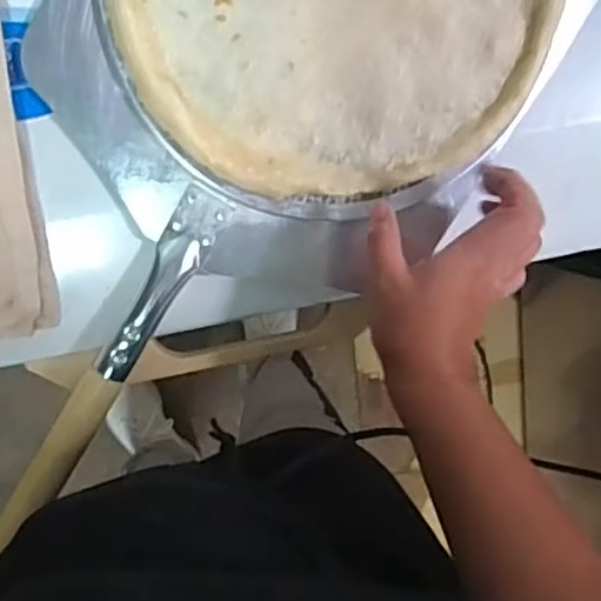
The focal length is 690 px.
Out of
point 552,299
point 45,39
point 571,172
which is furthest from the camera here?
point 552,299

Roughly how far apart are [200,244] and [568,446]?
3.321ft

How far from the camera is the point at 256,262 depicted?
19.08 inches

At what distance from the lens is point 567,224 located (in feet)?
1.74

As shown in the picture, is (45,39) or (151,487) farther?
(45,39)

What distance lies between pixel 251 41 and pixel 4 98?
158mm

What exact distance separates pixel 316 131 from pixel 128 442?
0.89 meters

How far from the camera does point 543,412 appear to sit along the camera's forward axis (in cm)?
130.8

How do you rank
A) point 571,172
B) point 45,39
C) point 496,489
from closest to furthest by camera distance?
point 496,489 → point 45,39 → point 571,172

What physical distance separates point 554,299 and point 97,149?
1.03m

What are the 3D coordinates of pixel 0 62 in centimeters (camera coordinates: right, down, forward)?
(-18.4, -14.5, 41.8)

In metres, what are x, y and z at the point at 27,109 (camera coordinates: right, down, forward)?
(-0.178, -0.123, 0.443)

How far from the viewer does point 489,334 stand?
131.1 cm

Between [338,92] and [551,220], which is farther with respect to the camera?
[551,220]

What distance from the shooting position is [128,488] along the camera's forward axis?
0.39 meters

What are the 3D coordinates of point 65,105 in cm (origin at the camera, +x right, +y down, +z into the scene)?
(-15.2, -12.5, 44.0)

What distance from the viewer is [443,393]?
409 millimetres

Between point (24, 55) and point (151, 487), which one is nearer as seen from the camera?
point (151, 487)

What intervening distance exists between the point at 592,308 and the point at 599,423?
20.0cm

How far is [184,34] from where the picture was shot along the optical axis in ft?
1.44

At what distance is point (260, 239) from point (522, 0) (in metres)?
0.23

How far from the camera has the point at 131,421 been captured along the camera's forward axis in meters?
1.21

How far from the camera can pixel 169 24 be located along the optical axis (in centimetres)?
43.5
